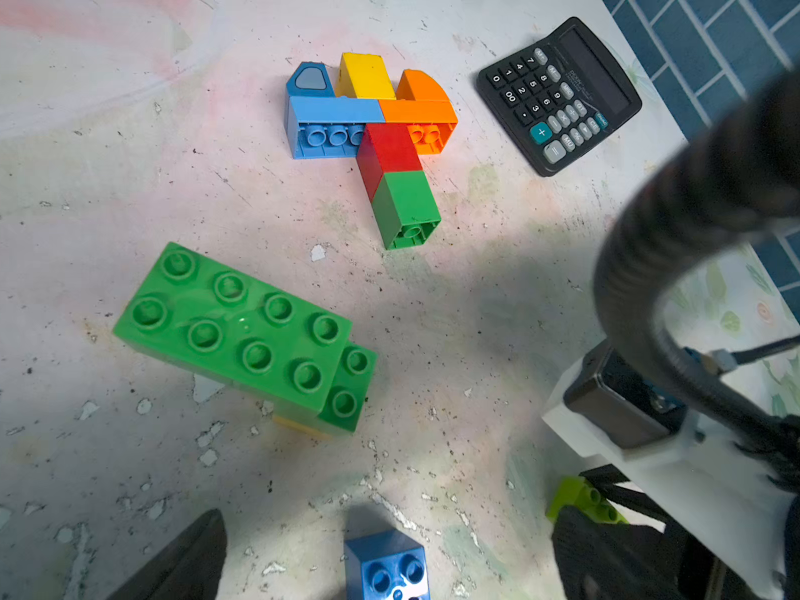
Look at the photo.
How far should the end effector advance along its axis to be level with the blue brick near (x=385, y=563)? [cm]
2.7
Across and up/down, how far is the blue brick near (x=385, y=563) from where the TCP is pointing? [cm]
left 0.2; down 7.1
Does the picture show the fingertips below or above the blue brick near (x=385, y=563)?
above
